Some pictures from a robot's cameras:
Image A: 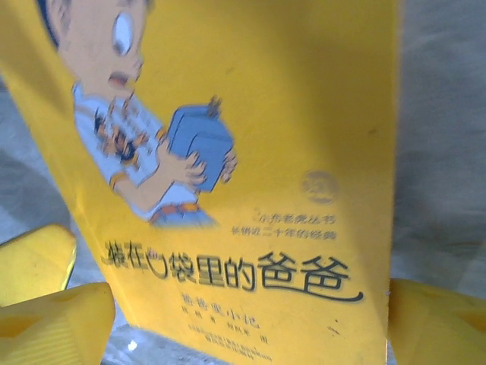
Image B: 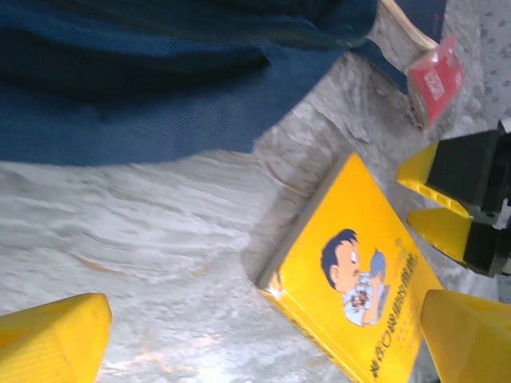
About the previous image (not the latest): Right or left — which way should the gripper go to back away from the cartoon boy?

right

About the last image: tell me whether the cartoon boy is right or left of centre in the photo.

right

